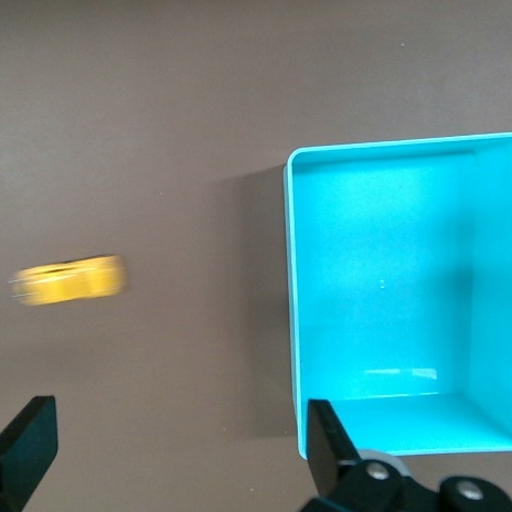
If a pan meant to centre the yellow beetle car seen at (98, 276) went the wrong way, which edge of the view would the yellow beetle car seen at (98, 276) drift toward, right or left?
left
Would the centre of the photo get closer to the yellow beetle car seen at (98, 276) if the yellow beetle car seen at (98, 276) were nudged slightly rightward?
yes
